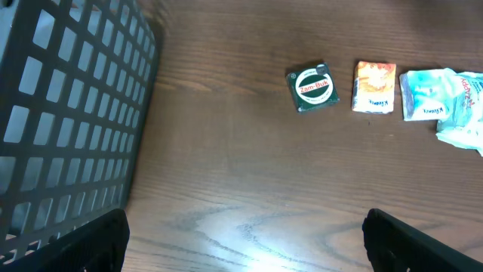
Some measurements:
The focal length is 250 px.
Centering the tool tip on the packet at (373, 98) calls for a sideways translation of 7.6 inches to the right.
Only counting the approach direction, the packet at (373, 98) is forward of the fingertip plane by 11.0 inches.
